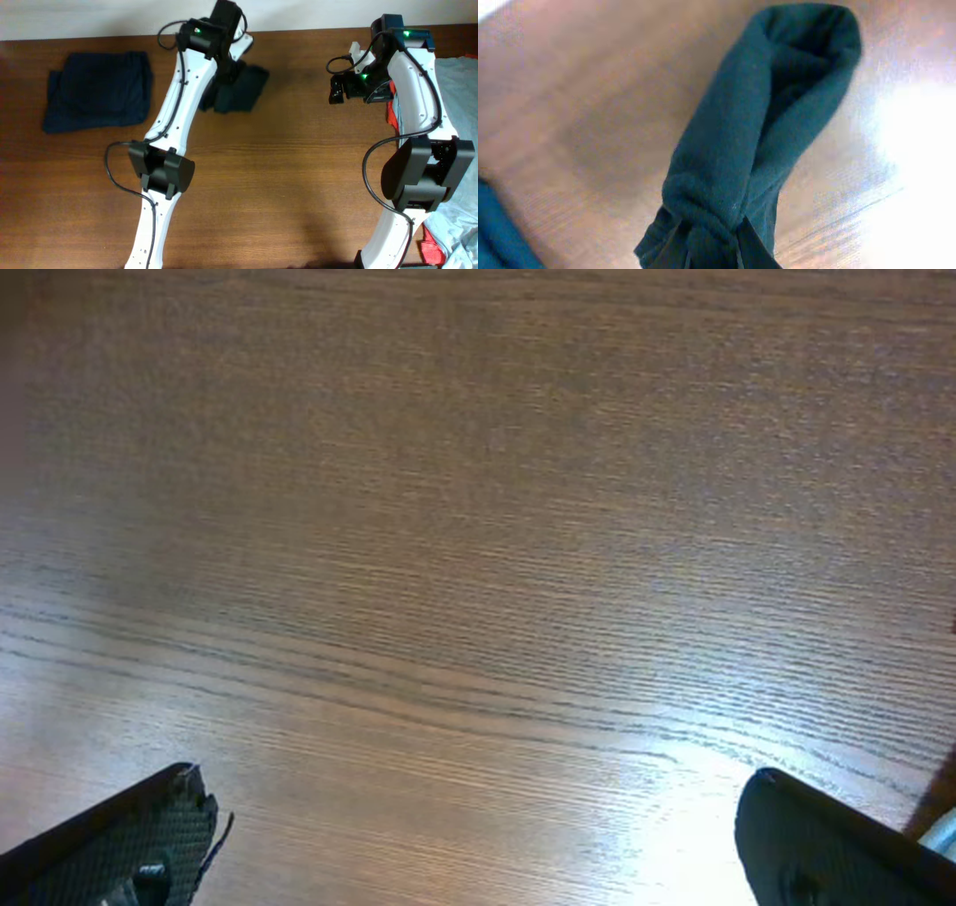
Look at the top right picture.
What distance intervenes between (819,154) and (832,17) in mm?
134

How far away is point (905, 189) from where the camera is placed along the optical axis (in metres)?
0.255

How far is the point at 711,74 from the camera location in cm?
25.4

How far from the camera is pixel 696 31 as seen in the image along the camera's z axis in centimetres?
25.1

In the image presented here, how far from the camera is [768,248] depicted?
10.17 inches

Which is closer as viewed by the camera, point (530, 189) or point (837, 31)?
point (837, 31)

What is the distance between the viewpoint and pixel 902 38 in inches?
9.54

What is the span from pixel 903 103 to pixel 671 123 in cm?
24.1

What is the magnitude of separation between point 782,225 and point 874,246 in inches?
3.97

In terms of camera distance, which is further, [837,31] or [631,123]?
[631,123]

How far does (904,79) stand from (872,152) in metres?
0.081

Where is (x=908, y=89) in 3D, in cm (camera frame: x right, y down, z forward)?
(19.6, -4.6, 24.6)

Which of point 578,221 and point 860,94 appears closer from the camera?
point 860,94

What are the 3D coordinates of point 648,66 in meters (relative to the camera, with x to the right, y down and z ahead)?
(-0.072, -0.071, 0.257)

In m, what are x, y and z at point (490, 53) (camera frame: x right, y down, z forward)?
(-0.246, -0.087, 0.263)

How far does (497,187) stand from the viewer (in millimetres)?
276

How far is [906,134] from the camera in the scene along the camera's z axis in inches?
9.84

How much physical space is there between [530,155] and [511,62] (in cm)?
10.3

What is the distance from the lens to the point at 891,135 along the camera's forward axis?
0.251 m

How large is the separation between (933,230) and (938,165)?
71mm

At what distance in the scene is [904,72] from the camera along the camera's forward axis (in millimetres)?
245
